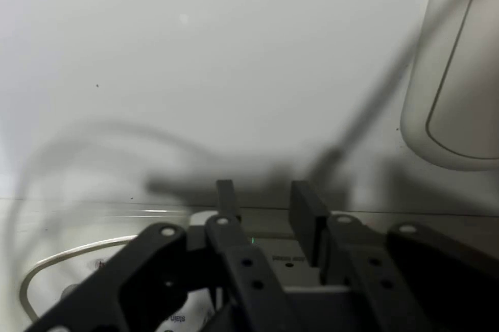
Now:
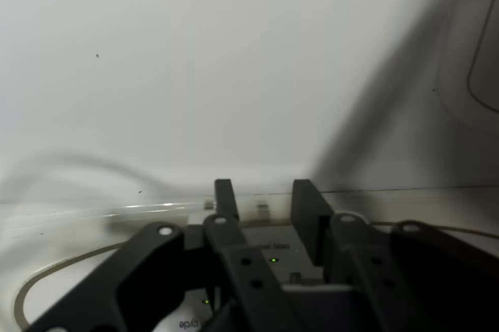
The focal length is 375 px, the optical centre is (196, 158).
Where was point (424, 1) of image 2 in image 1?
[389, 53]
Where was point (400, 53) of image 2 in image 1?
[366, 96]
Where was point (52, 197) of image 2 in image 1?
[57, 198]
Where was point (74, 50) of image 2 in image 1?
[77, 80]
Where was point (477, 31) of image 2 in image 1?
[437, 82]
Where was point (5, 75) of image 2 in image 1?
[20, 97]
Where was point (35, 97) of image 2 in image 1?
[44, 115]
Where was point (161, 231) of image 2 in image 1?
on the gripper
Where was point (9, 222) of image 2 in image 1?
[20, 217]
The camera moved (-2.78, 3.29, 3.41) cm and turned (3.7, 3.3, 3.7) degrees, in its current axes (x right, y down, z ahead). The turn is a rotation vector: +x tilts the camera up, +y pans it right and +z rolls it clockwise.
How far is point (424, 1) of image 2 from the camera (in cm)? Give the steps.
Match in image 1: (389, 53)
Lens distortion: small
Without the rotation = (389, 53) rotated by (-3.7, -3.3, -3.7) degrees = (354, 70)
Parallax in x = 354 − 424 = -70 px
Pixels from centre = 354 − 196 = 158 px
Depth = (focal length × move right − pixels from centre × move ahead) ÷ parallax = (375 × (-2.78) − 158 × 3.41) ÷ (-70) = (-1042.5 − 538.78) ÷ (-70) = -1581.28 ÷ (-70) = 22.6 cm
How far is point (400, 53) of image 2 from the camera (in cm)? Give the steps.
Match in image 1: (366, 96)
Lens distortion: small
Without the rotation = (366, 96) rotated by (-3.7, -3.3, -3.7) degrees = (336, 112)
Parallax in x = 336 − 400 = -64 px
Pixels from centre = 336 − 196 = 140 px
Depth = (focal length × move right − pixels from centre × move ahead) ÷ parallax = (375 × (-2.78) − 140 × 3.41) ÷ (-64) = (-1042.5 − 477.4) ÷ (-64) = -1519.9 ÷ (-64) = 23.7 cm
